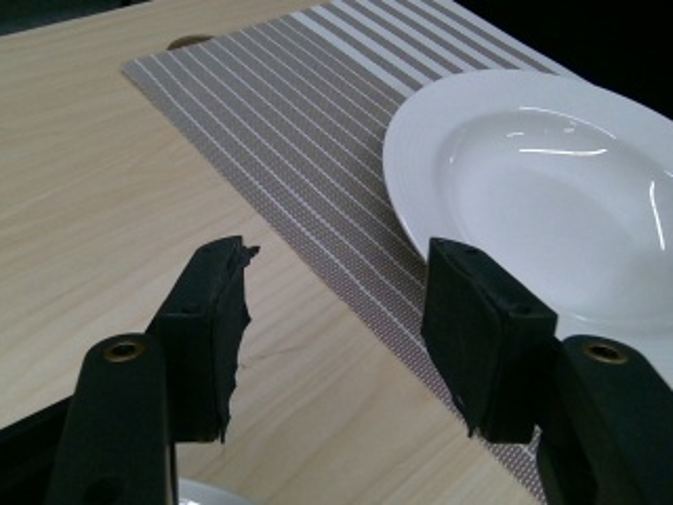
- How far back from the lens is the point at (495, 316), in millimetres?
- 76mm
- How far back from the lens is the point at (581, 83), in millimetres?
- 312mm
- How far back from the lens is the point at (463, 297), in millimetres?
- 87mm
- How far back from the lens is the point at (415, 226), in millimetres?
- 217mm
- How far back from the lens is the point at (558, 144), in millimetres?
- 304mm
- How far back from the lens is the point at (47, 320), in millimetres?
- 194mm
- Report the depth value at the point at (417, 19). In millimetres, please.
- 408mm
